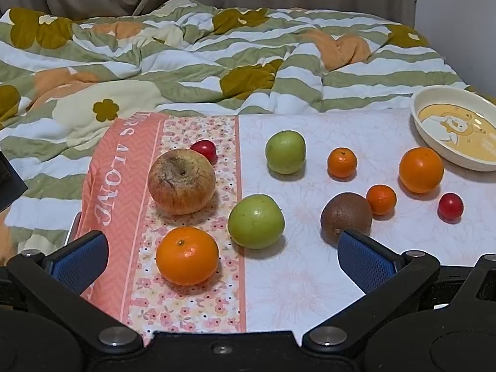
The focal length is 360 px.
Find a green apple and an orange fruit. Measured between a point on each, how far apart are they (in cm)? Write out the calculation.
Green apple: pixel (257, 223), depth ~ 33.3 cm
Orange fruit: pixel (188, 253), depth ~ 31.2 cm
Difference across the image ~ 6.8 cm
Depth difference = 33.3 - 31.2 = 2.1 cm
Total distance = sqrt(difference across the image**2 + depth difference**2) = sqrt(6.8**2 + 2.1**2) = 7.1 cm
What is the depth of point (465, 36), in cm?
106.5
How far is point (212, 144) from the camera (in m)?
0.455
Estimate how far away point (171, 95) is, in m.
0.908
